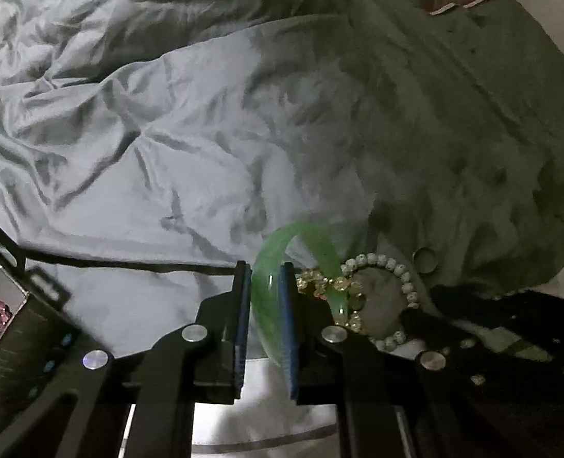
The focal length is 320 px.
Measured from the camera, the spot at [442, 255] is 21.4 cm away.
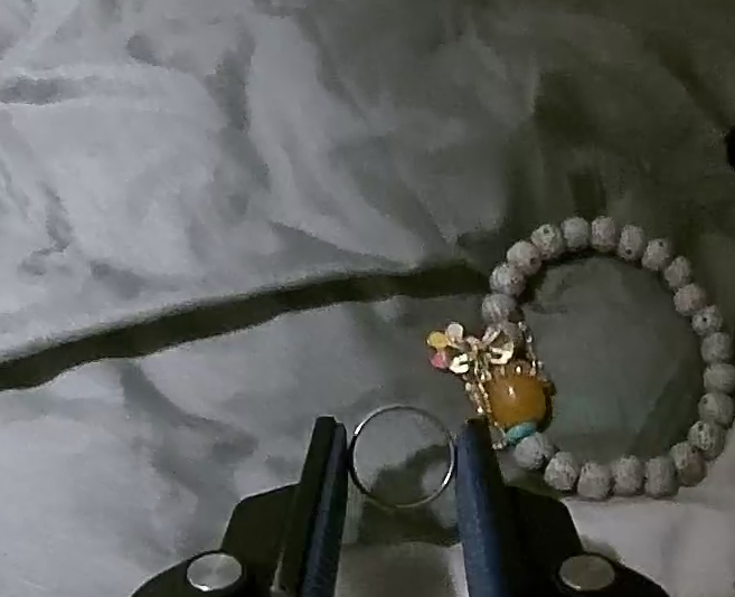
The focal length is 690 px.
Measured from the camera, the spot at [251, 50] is 18.4 cm away.
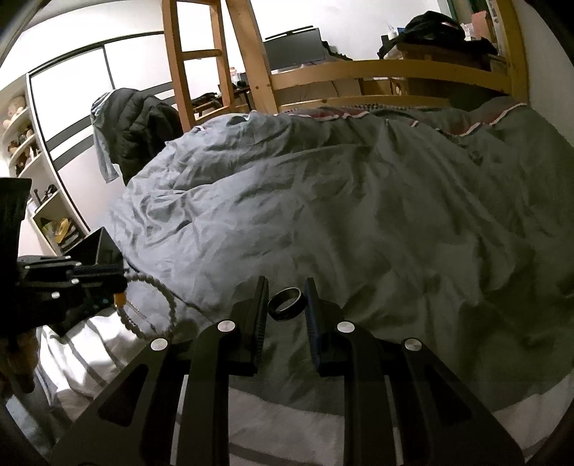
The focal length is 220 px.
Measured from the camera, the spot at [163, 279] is 23.0 cm away.
